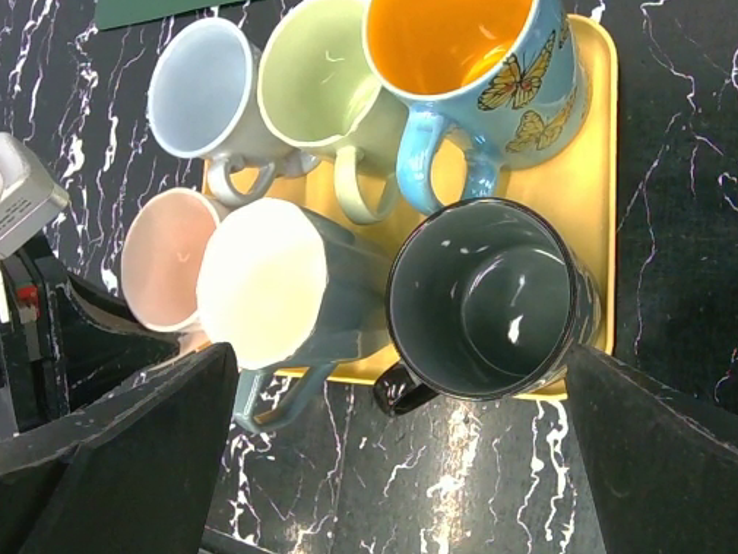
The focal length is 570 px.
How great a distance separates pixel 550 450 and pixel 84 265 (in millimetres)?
448

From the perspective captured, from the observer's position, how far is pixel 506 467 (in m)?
0.323

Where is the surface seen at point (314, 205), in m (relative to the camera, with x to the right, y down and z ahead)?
(-0.038, -0.051, 0.413)

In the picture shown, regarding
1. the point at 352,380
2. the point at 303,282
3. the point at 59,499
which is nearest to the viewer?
the point at 59,499

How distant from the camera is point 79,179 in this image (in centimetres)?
56.6

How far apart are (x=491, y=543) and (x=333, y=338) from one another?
0.155 metres

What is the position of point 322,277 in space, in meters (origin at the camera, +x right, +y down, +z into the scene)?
(-0.021, 0.000, 0.264)

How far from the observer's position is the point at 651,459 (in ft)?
0.311

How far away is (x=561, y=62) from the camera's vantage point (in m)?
0.259

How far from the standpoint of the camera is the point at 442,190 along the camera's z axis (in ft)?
1.189

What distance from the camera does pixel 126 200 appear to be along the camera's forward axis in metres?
0.526

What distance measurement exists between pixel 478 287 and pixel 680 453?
0.814ft

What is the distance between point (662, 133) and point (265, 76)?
0.224 m

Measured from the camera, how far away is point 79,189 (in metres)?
0.564

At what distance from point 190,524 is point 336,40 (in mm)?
297

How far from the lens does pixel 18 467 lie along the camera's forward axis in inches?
2.95

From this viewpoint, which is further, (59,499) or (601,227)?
(601,227)

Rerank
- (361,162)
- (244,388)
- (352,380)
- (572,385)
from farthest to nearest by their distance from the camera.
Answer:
(352,380) → (361,162) → (244,388) → (572,385)

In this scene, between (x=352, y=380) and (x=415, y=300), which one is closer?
(x=415, y=300)

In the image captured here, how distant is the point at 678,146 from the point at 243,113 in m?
0.240

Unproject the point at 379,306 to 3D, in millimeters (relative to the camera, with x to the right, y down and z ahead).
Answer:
(6, 16, 317)

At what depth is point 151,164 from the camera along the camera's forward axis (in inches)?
20.29

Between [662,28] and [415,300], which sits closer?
[415,300]
